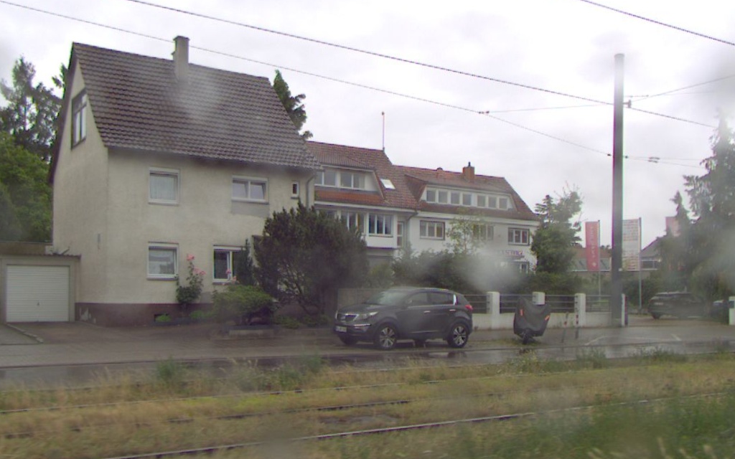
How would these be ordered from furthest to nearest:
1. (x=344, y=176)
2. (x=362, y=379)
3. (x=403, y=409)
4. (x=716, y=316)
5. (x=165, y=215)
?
(x=344, y=176) → (x=716, y=316) → (x=165, y=215) → (x=362, y=379) → (x=403, y=409)

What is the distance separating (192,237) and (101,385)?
16424mm

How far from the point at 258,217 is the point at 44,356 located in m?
13.5

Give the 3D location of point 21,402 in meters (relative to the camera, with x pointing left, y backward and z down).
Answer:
(4.49, -8.64, 2.16)

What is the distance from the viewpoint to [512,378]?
12.2 metres

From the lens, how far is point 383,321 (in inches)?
750

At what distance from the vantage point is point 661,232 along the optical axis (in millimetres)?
40064

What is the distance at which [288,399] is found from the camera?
9489 millimetres

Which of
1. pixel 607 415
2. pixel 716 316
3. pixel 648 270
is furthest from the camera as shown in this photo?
pixel 648 270

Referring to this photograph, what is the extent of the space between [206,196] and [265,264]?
15.9 feet

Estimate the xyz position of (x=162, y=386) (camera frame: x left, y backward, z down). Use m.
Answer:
(3.04, -10.08, 2.23)

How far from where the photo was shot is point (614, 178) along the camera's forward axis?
3164 cm

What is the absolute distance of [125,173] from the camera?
24291mm

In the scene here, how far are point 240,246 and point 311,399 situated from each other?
16.3 meters

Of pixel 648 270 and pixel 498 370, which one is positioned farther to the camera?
pixel 648 270

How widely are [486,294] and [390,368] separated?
606 inches

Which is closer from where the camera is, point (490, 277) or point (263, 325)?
point (263, 325)

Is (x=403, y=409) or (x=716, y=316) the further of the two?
(x=716, y=316)

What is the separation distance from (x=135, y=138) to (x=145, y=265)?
4395 mm

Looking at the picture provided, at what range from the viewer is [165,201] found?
25.1m

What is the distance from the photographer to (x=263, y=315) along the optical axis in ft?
71.5

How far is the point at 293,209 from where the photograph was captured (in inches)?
925

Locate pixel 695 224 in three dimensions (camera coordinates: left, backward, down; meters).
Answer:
(-16.46, -38.22, -0.18)
